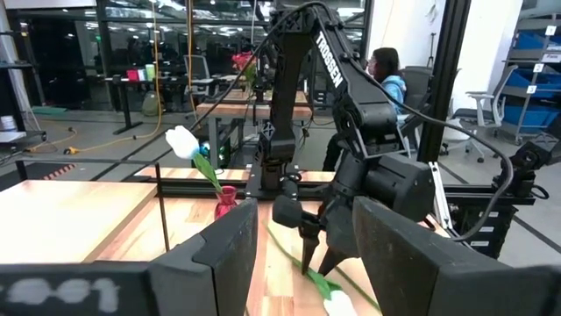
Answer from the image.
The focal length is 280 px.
**Tell me the actual length of the white tulip at (181,140). Answer in a sentence.**
It's about 0.048 m long.

**the white tulip at (181,140) how wide
Answer in a sentence.**
My estimate is 0.032 m.

**Can you tell how far the white tulip at (181,140) is from the camera? Tell me briefly.**
Around 0.389 m.

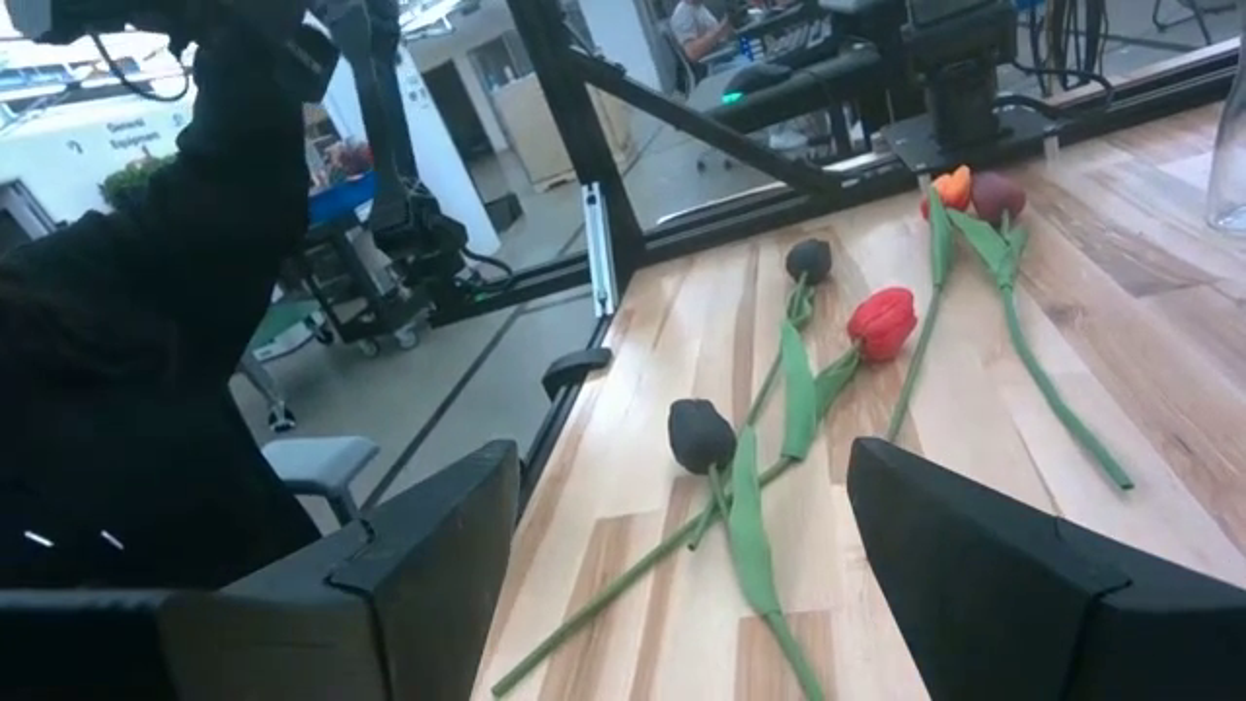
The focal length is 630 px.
**the red flower at (884,318) how wide
Answer in a sentence.**
My estimate is 0.044 m.

**Can you tell how far the leaf at (799,376) is from the camera? Tell me briefly.**
Around 0.373 m.

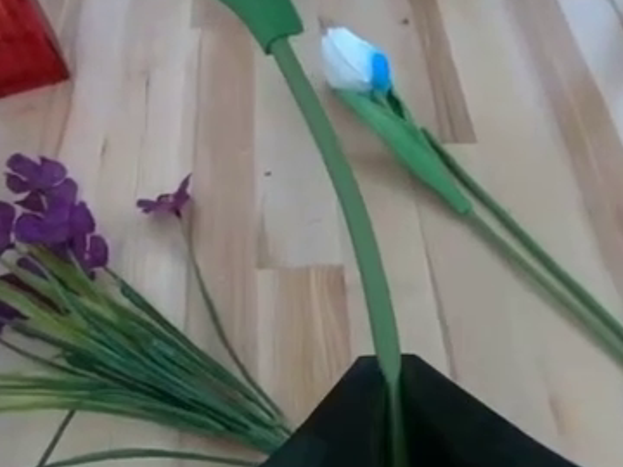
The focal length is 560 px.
**Can you tell how far the white tulip at (357,63) is from the camera? Tell me briefly.**
Around 0.321 m.

